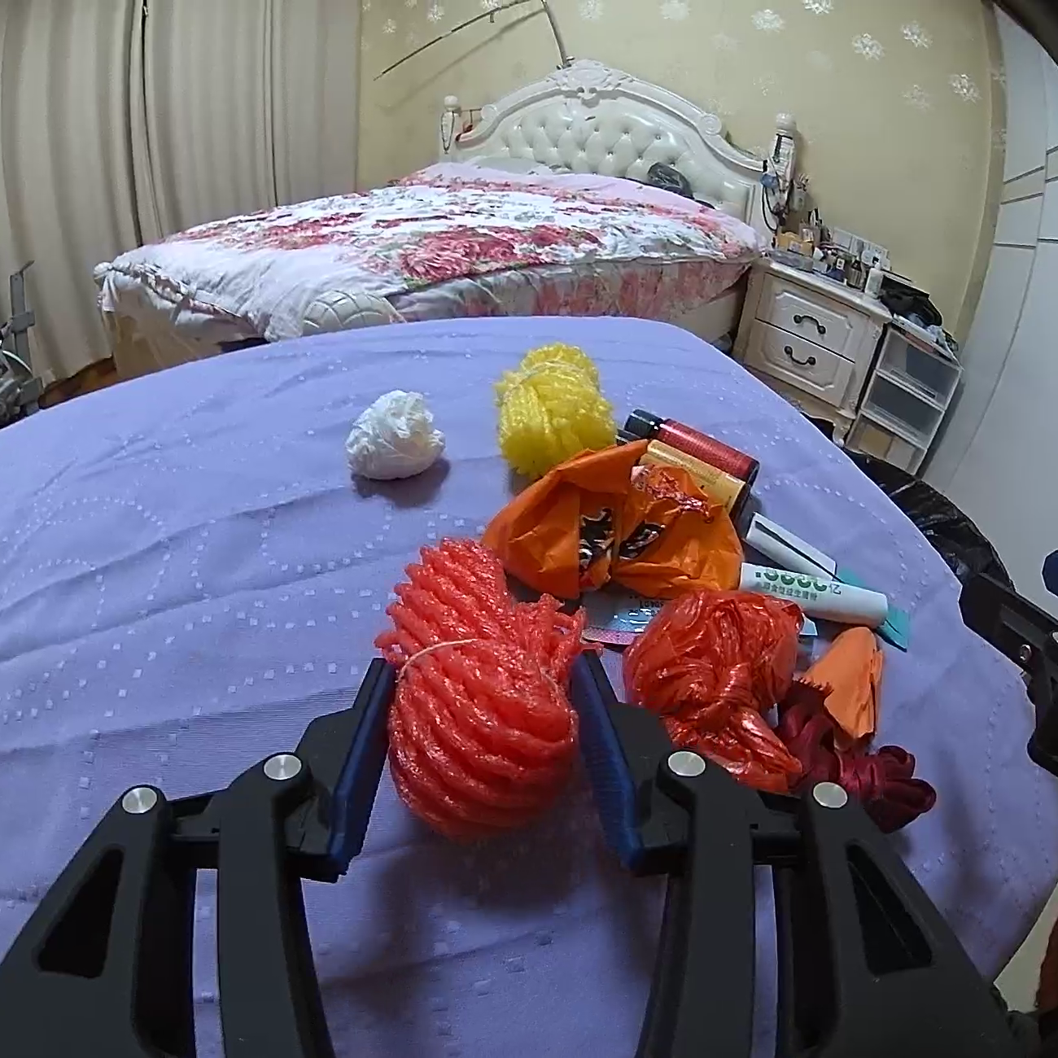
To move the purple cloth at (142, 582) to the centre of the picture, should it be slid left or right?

right

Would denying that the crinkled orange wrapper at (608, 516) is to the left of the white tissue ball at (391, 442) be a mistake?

no

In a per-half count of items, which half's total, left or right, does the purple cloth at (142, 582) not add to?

right

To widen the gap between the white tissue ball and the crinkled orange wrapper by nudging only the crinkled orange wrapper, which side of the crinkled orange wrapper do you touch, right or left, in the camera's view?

left

